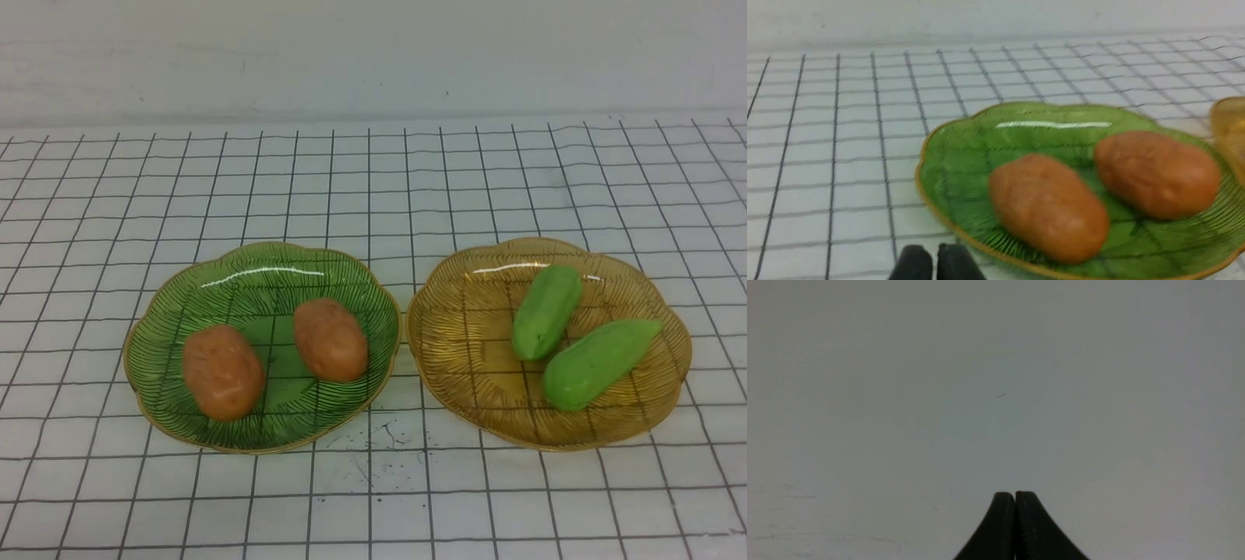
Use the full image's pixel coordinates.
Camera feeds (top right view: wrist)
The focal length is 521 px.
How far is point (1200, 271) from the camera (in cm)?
32.7
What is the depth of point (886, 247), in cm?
38.3
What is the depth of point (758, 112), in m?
0.573
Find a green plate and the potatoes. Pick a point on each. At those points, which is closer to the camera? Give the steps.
Green plate: at (957, 158), depth ≈ 46.2 cm
Potatoes: at (1048, 206), depth ≈ 33.8 cm
Depths: 33.8 < 46.2
Closer: potatoes
